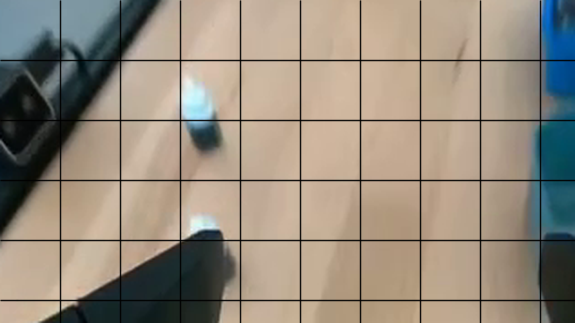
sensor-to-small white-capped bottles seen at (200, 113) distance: 34.4 centimetres
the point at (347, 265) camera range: 30.9 centimetres
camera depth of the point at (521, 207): 31.6 centimetres
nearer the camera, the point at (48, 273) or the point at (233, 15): The point at (48, 273)
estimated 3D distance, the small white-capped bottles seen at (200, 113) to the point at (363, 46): 13.2 centimetres
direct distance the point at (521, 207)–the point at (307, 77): 16.2 centimetres
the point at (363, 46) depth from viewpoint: 40.8 centimetres
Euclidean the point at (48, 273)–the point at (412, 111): 23.1 centimetres
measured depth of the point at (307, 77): 39.6 centimetres
